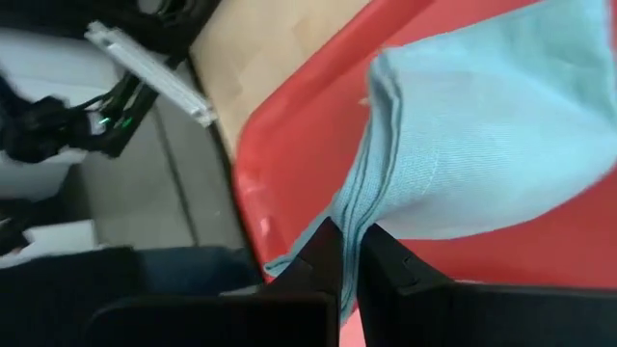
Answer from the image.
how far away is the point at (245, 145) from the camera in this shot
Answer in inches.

12.4

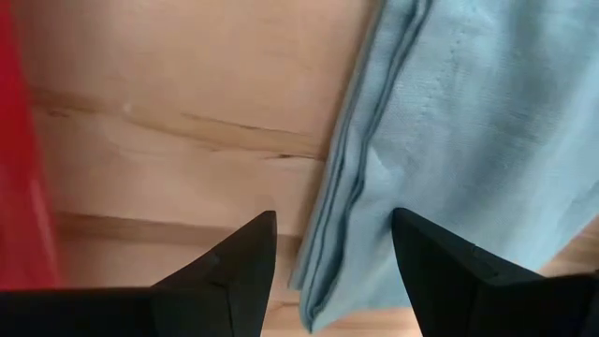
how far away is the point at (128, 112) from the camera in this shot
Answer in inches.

3.2

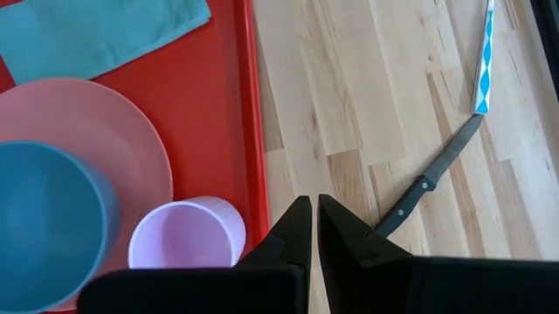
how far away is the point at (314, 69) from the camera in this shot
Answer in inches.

13.0

